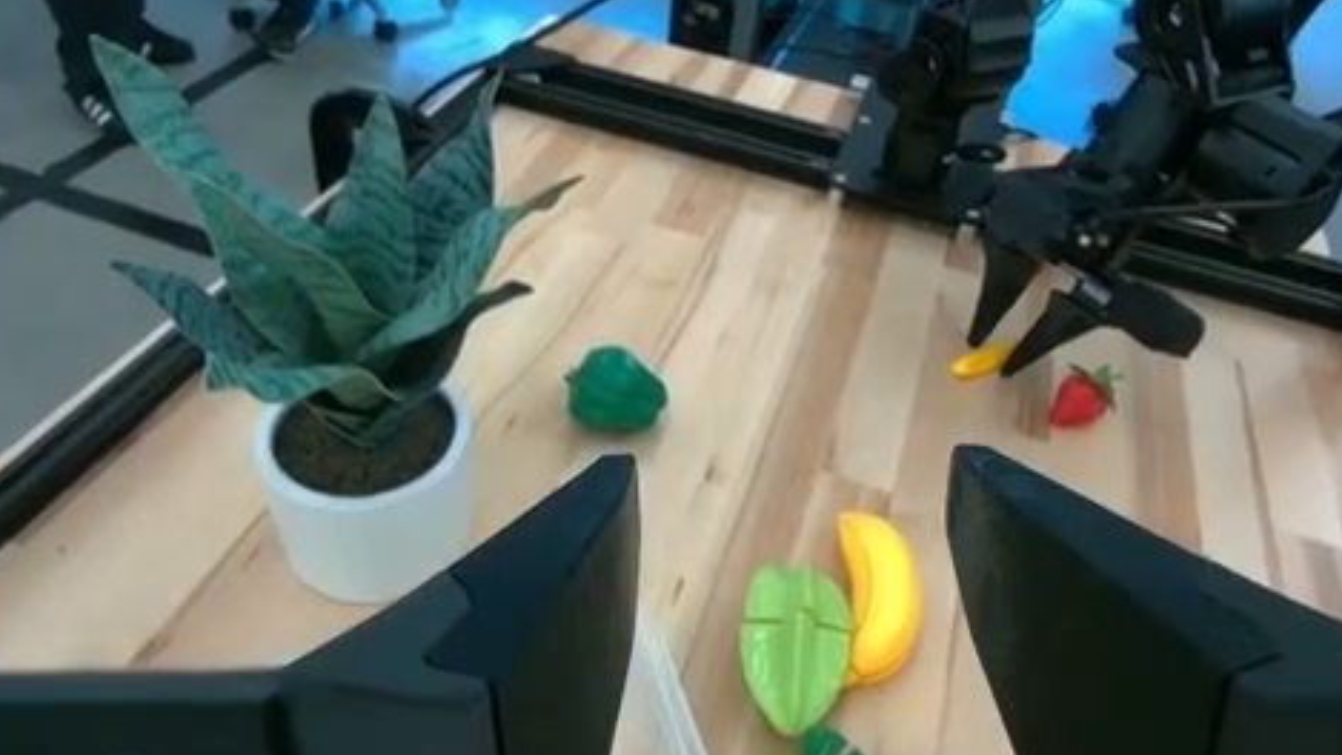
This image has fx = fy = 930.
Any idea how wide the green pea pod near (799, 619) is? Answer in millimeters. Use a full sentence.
The width across the green pea pod near (799, 619) works out to 48mm.
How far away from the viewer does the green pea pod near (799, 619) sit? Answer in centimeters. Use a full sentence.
The green pea pod near (799, 619) appears at a camera distance of 42.1cm.
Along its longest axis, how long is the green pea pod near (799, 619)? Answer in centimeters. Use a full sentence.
A ruler laid along the green pea pod near (799, 619) would read about 7.5cm.
